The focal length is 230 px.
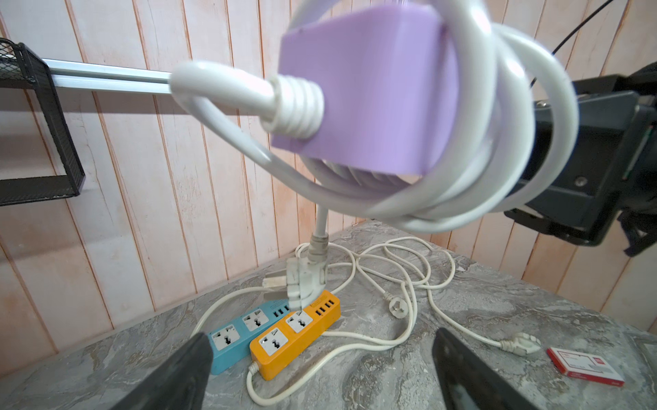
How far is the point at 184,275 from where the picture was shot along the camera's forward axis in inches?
19.14

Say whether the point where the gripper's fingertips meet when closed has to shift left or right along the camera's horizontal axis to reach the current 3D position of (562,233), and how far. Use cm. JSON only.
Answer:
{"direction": "right", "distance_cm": 15.9}

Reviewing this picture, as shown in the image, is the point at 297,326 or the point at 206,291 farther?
the point at 206,291

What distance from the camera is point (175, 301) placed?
485 millimetres

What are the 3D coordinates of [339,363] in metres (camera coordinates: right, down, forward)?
(0.026, 0.220, 0.352)

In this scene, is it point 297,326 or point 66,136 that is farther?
point 297,326

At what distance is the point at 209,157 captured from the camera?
0.464 metres

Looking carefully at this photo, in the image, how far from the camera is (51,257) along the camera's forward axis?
35.1 cm

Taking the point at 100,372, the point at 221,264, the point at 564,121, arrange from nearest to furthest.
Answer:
the point at 564,121, the point at 100,372, the point at 221,264

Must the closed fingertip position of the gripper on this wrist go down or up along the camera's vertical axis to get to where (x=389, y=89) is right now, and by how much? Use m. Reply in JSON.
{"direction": "up", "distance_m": 0.074}

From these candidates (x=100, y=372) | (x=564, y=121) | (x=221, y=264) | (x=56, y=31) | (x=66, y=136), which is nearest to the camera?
(x=564, y=121)

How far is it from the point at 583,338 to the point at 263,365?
541 mm

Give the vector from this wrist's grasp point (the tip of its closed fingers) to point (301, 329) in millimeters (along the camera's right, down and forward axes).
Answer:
(-33, 124, 264)

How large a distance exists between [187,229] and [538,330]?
2.247 ft

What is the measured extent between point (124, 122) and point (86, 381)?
0.361m

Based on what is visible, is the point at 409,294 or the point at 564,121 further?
the point at 409,294

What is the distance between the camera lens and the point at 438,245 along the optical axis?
0.667m

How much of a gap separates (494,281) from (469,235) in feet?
0.524

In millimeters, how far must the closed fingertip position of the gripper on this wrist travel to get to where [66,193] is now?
315

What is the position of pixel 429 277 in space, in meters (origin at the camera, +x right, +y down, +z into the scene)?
(0.238, 0.142, 0.514)

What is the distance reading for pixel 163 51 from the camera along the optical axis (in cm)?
37.7

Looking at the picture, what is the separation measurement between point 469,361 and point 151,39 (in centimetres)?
52.4

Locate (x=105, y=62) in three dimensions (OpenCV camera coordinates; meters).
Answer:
(-0.318, -0.204, 0.337)

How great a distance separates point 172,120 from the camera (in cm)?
41.0

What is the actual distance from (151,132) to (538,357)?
0.725m

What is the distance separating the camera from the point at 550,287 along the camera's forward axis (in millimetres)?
552

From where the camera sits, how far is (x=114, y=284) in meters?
0.410
